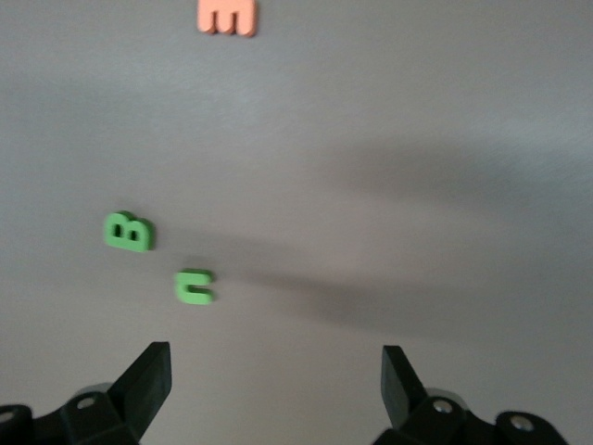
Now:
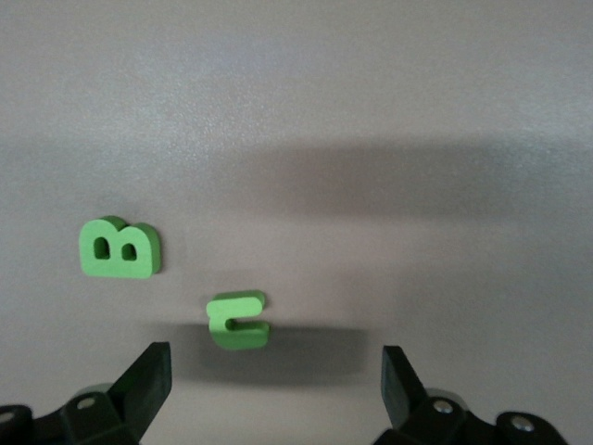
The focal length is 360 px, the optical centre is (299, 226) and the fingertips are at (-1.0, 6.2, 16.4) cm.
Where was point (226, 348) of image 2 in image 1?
[184, 301]
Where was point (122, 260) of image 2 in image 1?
[128, 240]
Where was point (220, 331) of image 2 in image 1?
[181, 291]
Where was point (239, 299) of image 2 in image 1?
[195, 274]
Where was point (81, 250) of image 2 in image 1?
[104, 229]
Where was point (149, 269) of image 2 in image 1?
[144, 247]
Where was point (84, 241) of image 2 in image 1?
[107, 225]
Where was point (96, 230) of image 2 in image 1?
[115, 219]
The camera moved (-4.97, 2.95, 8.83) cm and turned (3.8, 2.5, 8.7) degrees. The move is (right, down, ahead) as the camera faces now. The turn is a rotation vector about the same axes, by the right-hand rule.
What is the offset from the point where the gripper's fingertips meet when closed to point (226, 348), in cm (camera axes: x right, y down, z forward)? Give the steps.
In image 1: (184, 301)
Lens distortion: small
Corrected for the turn = (184, 301) rotated by (-3.8, -2.5, -8.7) degrees = (179, 346)
Disparity in x = 179 − 226 = -47 px
Pixels from centre = 179 − 299 = -120 px
Depth = (focal length × move right − pixels from centre × move ahead) / disparity = (360 × (-4.97) − (-120) × 8.83) / (-47) = (-1789.2 − (-1059.6)) / (-47) = -729.6 / (-47) = 15.5 cm
Right of the camera = (x − centre x) × depth / focal length = (226 − 299) × 15.5 / 360 = -3.1 cm
Down from the camera = (y − centre y) × depth / focal length = (348 − 226) × 15.5 / 360 = 5.3 cm
Offset = (right, down, depth) − fingertips = (-3.1, 5.3, 15.5) − (-1.0, 6.2, 16.4) = (-2.1, -0.9, -0.9) cm
Between the fingers? maybe
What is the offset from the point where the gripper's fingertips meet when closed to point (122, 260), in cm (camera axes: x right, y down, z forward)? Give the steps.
In image 1: (128, 240)
Lens distortion: small
Corrected for the turn = (128, 240) rotated by (-3.8, -2.5, -8.7) degrees = (113, 292)
Disparity in y = 292 − 260 = 32 px
Pixels from centre = 292 − 226 = 66 px
Depth = (focal length × move down − pixels from centre × move ahead) / disparity = (360 × 2.95 − 66 × 8.83) / 32 = (1062 − 582.78) / 32 = 479.22 / 32 = 15.0 cm
Right of the camera = (x − centre x) × depth / focal length = (122 − 299) × 15.0 / 360 = -7.4 cm
Down from the camera = (y − centre y) × depth / focal length = (260 − 226) × 15.0 / 360 = 1.4 cm
Offset = (right, down, depth) − fingertips = (-7.4, 1.4, 15.0) − (-1.0, 6.2, 16.4) = (-6.4, -4.8, -1.4) cm
Between the fingers? no
